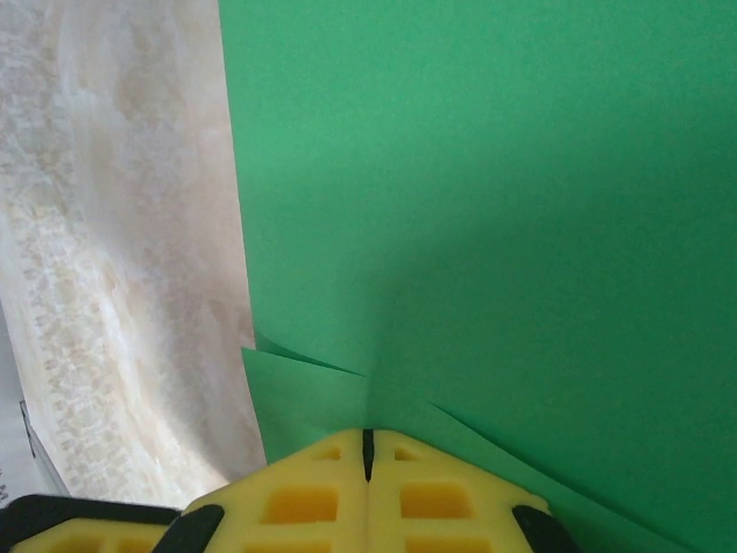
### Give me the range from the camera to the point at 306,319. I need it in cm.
About 10.3 centimetres from the camera.

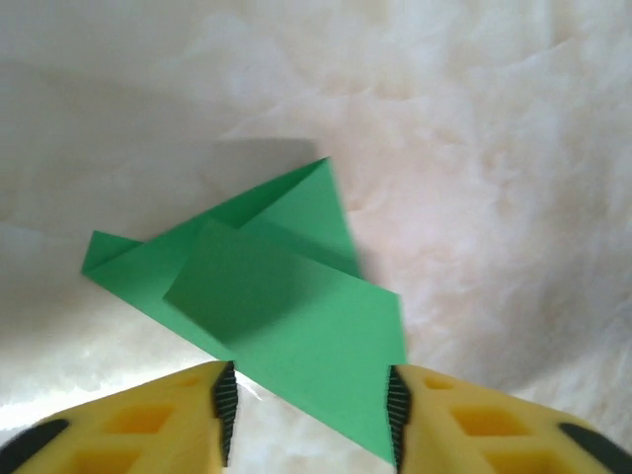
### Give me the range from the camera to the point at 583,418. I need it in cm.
About 34.6 centimetres from the camera.

